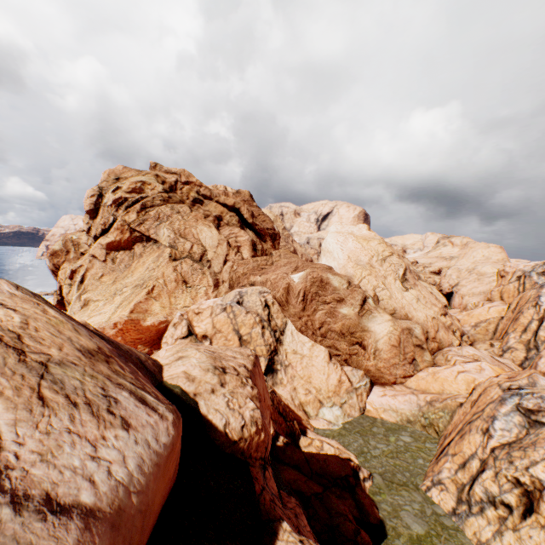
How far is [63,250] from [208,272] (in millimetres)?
30175

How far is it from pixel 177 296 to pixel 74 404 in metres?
31.7

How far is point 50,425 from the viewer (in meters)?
3.02

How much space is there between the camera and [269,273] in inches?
1329

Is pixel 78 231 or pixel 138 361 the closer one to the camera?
pixel 138 361

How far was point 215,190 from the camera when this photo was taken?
179 ft

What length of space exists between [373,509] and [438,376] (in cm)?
1684

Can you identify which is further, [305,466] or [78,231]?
[78,231]

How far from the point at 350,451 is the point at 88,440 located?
21.7m

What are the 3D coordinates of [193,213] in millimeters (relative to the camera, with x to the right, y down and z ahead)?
(-11472, -8620, 39688)

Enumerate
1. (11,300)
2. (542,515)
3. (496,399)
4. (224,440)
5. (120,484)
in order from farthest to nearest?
(496,399) → (542,515) → (224,440) → (11,300) → (120,484)

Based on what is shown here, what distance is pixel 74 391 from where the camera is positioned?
11.5 feet

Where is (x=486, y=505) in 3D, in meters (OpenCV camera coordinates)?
(10.41, 11.32, 13.25)

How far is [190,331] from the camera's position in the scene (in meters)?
30.5

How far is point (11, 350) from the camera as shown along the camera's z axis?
3658 millimetres

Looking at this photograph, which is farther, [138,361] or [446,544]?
[446,544]

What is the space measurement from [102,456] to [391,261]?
125ft

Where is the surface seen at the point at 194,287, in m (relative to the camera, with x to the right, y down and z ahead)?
(-10.03, 1.92, 35.09)

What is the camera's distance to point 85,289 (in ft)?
109

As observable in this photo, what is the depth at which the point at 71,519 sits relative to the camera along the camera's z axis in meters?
2.47

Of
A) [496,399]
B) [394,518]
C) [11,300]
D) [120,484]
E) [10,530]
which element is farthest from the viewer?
[496,399]

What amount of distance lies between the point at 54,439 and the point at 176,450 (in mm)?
1675

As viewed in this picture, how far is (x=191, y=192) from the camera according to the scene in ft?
143
